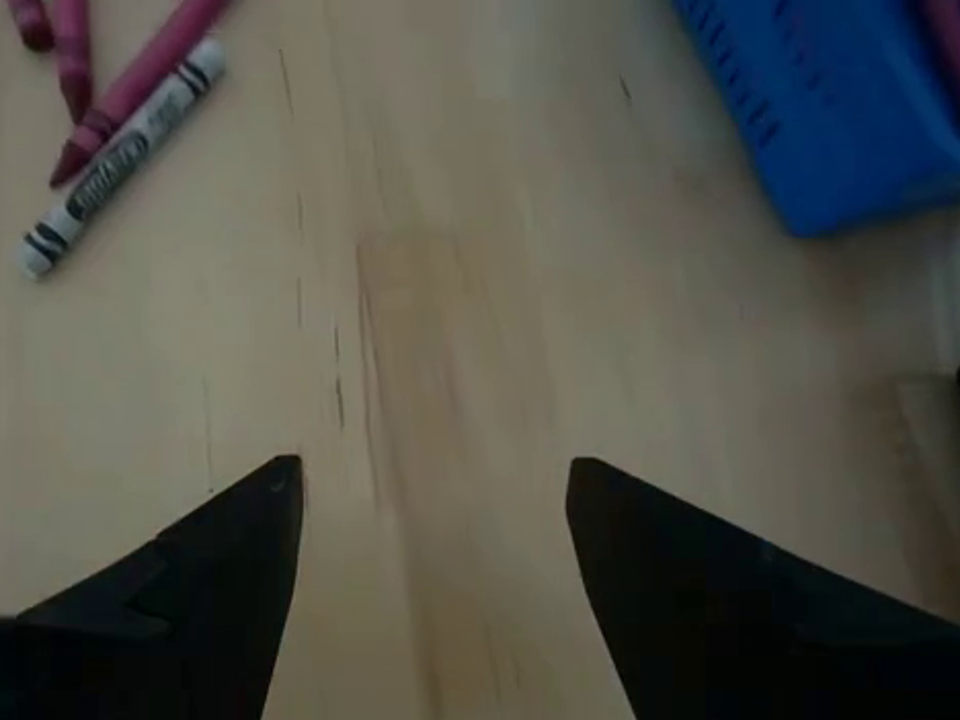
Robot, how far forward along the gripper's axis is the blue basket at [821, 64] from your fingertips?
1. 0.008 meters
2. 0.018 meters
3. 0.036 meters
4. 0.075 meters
4. 0.075 meters
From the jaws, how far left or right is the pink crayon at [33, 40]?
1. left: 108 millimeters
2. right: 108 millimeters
1. left: 108 millimeters
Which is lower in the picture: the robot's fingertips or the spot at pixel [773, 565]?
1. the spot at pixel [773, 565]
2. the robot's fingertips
1. the spot at pixel [773, 565]
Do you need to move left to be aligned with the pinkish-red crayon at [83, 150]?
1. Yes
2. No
1. Yes
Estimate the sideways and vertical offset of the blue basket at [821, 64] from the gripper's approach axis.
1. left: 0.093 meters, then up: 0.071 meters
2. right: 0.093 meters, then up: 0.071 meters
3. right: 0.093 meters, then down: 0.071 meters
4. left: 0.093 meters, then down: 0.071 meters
2. right: 0.093 meters, then up: 0.071 meters
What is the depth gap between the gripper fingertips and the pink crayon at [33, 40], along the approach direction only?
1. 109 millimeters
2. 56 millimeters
1. 109 millimeters
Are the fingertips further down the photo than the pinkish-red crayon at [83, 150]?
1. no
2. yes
2. yes
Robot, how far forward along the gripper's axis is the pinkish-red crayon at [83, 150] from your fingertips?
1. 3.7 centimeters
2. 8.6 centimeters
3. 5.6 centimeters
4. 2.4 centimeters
2. 8.6 centimeters
